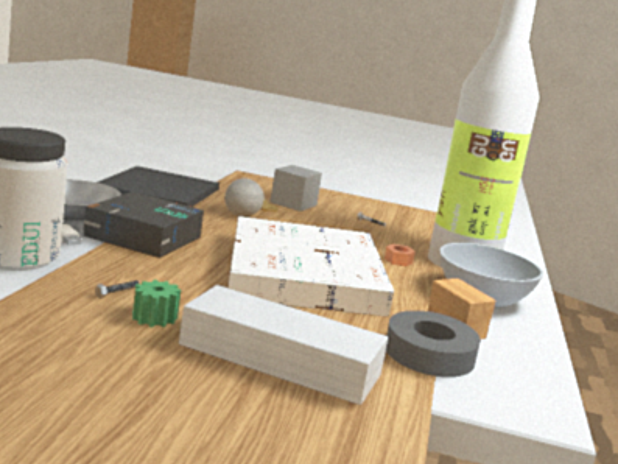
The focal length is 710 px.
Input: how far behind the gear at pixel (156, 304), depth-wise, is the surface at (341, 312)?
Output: 7.8 cm
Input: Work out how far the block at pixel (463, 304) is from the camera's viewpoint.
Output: 56.0 cm
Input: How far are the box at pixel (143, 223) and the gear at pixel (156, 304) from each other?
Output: 14.4 cm
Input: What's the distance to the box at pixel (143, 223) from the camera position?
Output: 63.4 cm
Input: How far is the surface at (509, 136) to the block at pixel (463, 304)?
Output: 20.2 cm
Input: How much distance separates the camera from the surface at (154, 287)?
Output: 52.3 cm
